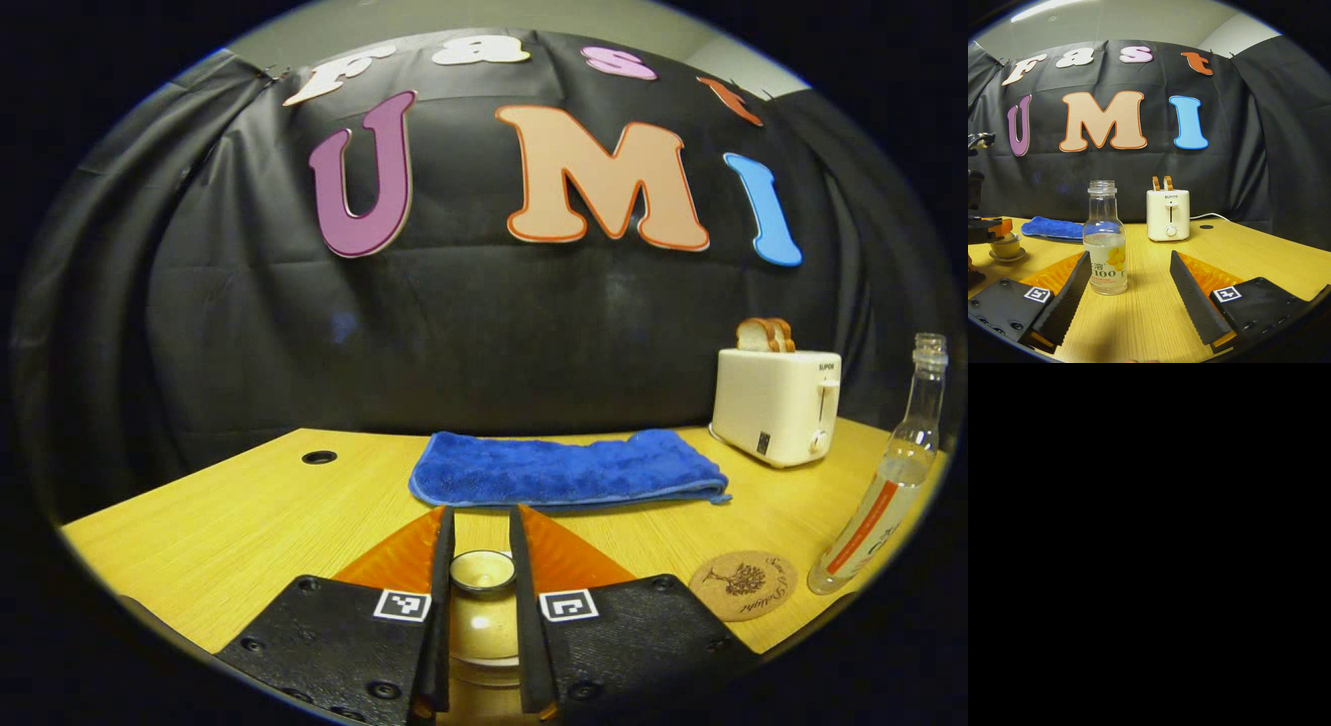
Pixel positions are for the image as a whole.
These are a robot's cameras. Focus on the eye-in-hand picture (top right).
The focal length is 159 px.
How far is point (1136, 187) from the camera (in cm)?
75.2
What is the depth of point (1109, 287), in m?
0.22
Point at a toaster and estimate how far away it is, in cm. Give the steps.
Position in the image: (1168, 214)
Edge pixels: (1146, 209), (1190, 209)
Size in the image = 1190 - 1146 = 44 px
Real size ~ 14.7 cm
Distance = focal length * real size / size in the image = 159 * 14.7 / 44 = 53.1 cm
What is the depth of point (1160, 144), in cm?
74.1
